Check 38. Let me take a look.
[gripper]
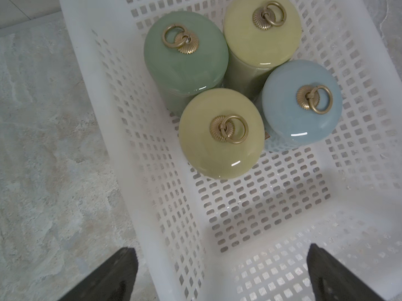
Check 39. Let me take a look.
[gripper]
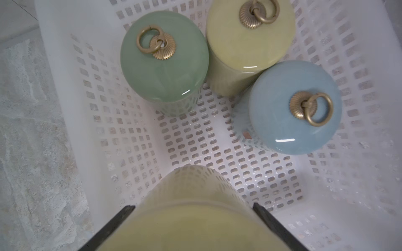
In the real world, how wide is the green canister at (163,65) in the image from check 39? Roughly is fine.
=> roughly 78 millimeters
